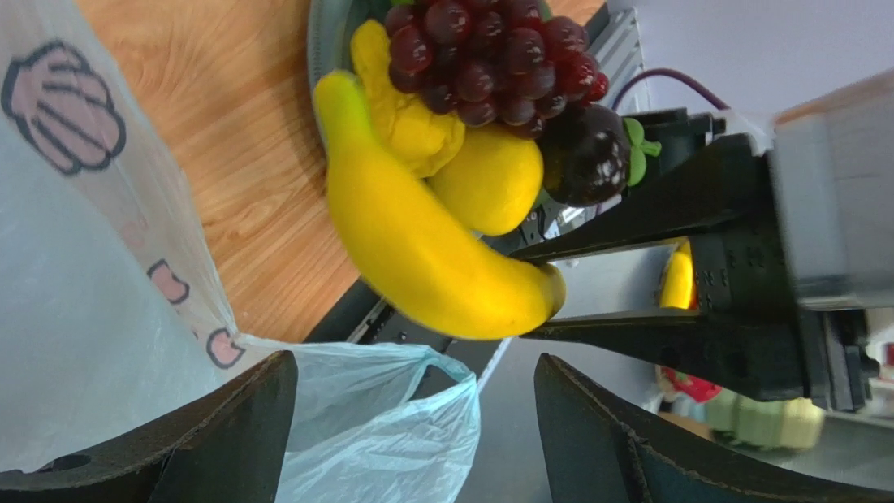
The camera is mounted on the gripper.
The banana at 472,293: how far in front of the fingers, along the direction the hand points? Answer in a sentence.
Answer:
I'd say 1.6 inches.
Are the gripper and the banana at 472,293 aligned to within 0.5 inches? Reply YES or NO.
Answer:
NO
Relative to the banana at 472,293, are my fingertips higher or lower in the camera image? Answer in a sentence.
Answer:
The fingertips are lower in the camera image.
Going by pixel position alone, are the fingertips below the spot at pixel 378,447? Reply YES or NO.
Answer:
NO.
